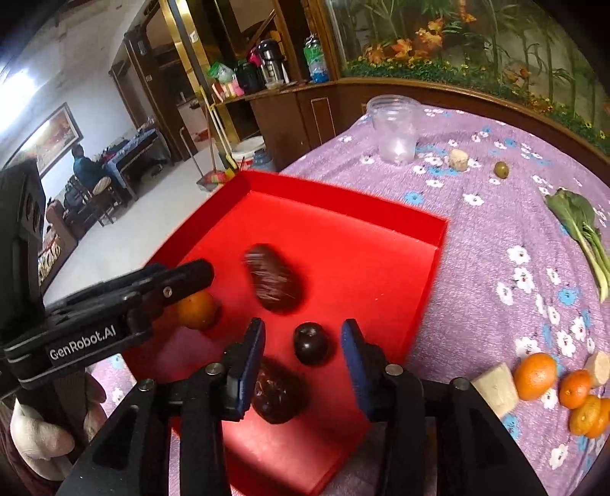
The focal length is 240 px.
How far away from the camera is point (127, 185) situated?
97.83 inches

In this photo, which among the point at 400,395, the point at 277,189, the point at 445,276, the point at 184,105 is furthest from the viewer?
the point at 184,105

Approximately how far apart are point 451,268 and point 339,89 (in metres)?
1.334

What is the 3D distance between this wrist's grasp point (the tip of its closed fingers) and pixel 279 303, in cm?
3.9

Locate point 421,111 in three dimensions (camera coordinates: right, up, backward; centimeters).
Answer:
(15.6, 19.6, -22.8)

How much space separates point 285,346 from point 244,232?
0.430ft

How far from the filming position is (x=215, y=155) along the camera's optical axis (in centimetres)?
208.0

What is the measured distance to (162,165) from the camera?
10.497 ft

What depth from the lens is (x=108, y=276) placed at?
171.2 cm

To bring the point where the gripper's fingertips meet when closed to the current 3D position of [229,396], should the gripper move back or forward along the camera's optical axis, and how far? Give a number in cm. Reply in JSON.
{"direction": "back", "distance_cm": 6.1}

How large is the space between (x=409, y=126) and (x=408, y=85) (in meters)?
0.979

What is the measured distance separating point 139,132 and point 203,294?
4521 mm

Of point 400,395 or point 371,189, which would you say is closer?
point 400,395

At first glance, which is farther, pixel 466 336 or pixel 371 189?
pixel 371 189

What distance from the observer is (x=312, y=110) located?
117.4 cm

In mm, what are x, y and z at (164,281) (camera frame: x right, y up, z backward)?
(-71, -10, -106)

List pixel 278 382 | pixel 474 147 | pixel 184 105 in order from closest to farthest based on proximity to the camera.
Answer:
pixel 278 382
pixel 474 147
pixel 184 105

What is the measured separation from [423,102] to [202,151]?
3126mm

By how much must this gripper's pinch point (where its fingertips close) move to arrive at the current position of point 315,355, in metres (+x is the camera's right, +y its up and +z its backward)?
(0.007, -0.020, -0.008)

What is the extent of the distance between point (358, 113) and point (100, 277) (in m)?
2.677

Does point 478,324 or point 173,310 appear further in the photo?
point 173,310

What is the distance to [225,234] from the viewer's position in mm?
244

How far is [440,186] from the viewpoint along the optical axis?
0.782ft

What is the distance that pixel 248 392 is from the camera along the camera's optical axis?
2.93 inches

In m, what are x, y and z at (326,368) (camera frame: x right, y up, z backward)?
(0.017, -0.071, -0.145)

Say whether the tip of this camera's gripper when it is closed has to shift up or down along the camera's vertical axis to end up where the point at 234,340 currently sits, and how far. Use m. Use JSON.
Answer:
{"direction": "down", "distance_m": 0.023}

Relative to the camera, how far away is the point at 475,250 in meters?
0.173
